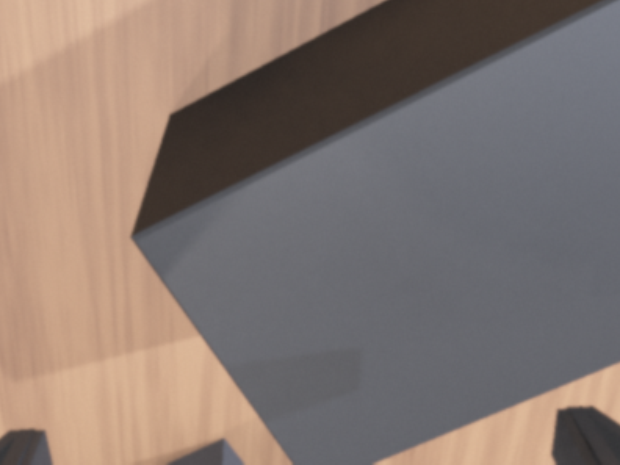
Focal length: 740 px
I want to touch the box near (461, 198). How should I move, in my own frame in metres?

right: 0.028, then up: 0.031, then forward: 0.024

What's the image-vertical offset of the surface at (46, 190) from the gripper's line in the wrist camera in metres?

up: 0.004

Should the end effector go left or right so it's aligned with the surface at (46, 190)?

left

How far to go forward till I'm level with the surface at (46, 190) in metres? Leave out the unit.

0.087

